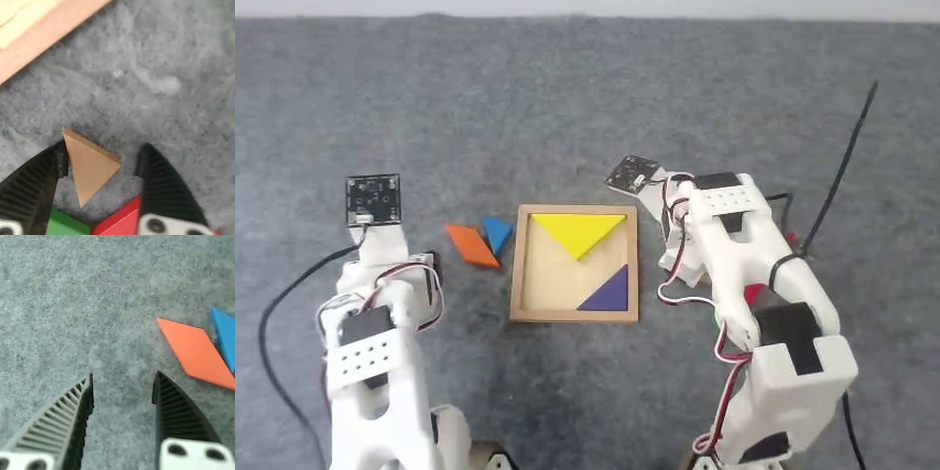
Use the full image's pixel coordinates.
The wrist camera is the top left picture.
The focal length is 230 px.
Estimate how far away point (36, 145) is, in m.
0.119
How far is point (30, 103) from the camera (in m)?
0.109
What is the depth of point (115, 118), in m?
0.112
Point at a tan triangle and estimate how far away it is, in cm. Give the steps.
Position in the image: (90, 166)
Edge pixels: (70, 167), (118, 156)
Size in pixels = √((118 − 70)² + (167 − 156)²) = 49 px
Physical size ≈ 2.5 cm
Distance from the camera = focal length × physical size / size in pixels = 230 × 2.5 / 49 = 11.7 cm
